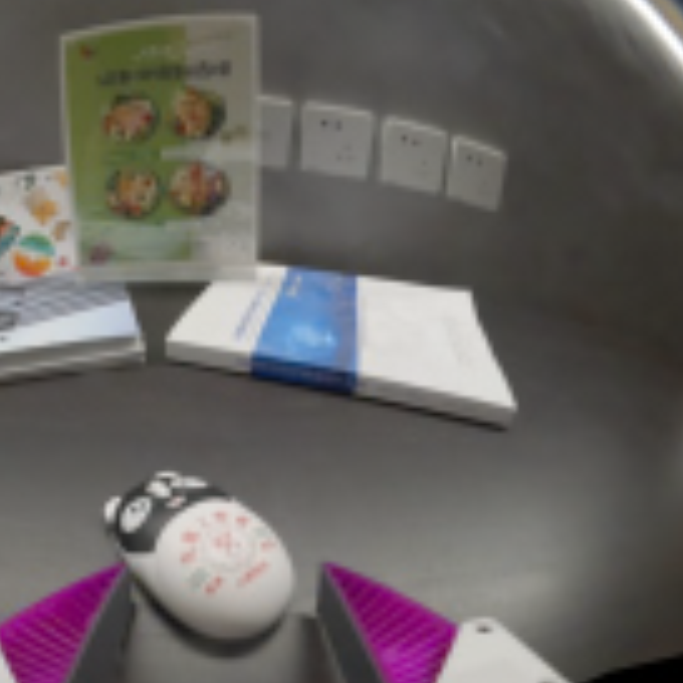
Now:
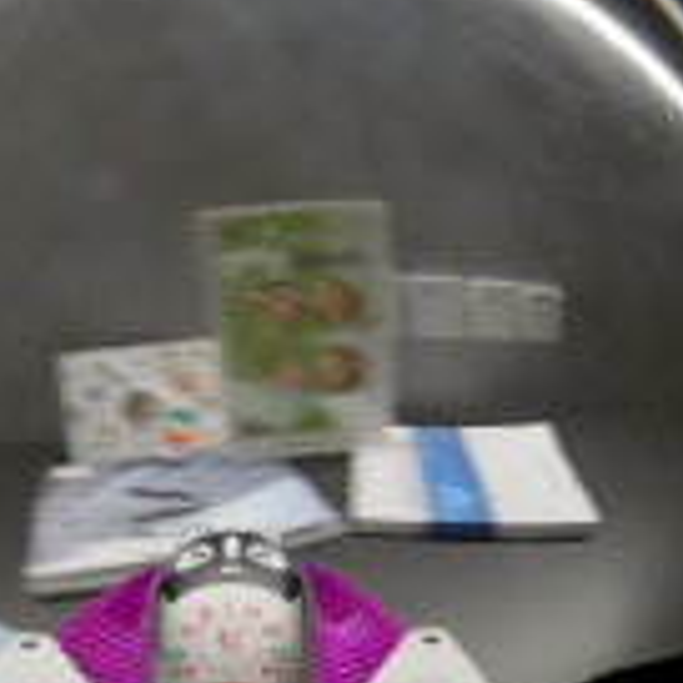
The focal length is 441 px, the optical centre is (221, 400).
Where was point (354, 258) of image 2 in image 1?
[217, 69]
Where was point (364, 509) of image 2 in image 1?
[183, 334]
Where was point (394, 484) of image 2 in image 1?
[234, 314]
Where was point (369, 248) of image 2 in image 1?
[235, 60]
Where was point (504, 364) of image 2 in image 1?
[423, 221]
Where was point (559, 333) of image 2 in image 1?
[498, 202]
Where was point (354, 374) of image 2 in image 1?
[214, 196]
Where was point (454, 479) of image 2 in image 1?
[316, 319]
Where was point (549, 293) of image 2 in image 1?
[487, 153]
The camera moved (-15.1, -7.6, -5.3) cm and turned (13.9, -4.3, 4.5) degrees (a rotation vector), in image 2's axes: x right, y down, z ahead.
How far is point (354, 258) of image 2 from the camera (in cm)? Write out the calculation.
Same point in image 1: (217, 69)
Lens distortion: too large to triangulate
Depth ≈ 47.5 cm
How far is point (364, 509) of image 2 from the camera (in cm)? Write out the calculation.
Same point in image 1: (183, 334)
Lens distortion: too large to triangulate
Depth ≈ 42.6 cm
